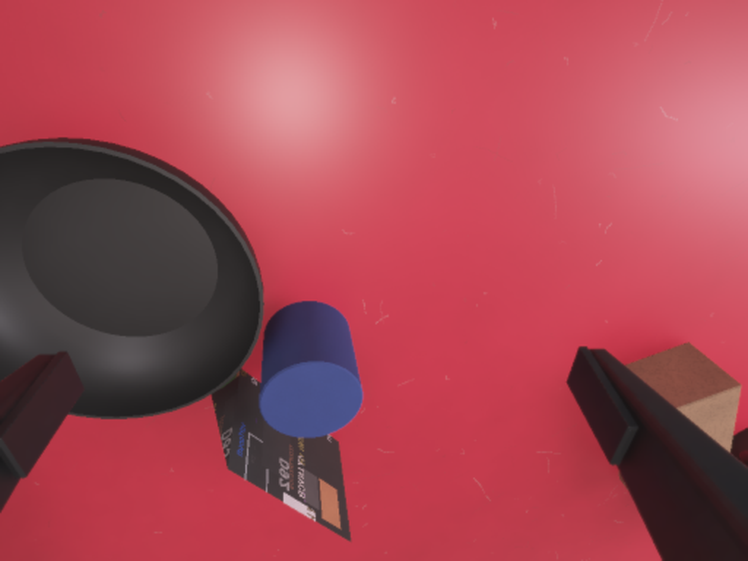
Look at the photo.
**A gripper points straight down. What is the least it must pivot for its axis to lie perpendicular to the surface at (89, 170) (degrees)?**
34 degrees.

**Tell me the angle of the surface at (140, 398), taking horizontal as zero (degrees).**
77 degrees.

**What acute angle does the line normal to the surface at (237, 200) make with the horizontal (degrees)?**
90 degrees.

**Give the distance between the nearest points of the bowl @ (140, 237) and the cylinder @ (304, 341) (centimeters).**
0.9 centimeters.

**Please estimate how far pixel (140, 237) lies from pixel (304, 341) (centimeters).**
8.7 centimeters.

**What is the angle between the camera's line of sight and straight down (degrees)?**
32 degrees.

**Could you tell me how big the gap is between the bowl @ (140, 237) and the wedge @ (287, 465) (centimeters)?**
1.9 centimeters.

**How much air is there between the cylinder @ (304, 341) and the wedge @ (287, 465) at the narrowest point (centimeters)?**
1.8 centimeters.

